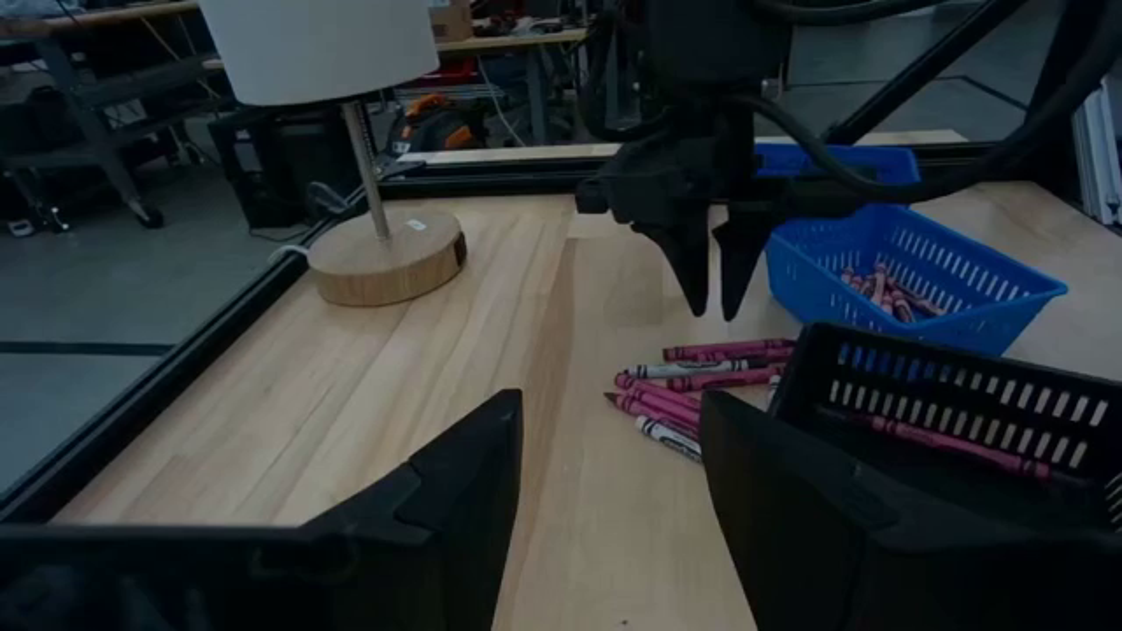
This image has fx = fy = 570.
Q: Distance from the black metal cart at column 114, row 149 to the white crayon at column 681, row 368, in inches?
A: approx 145.1 inches
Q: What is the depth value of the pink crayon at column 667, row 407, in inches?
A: I'd say 13.3 inches.
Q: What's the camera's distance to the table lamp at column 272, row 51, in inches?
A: Roughly 14.8 inches.
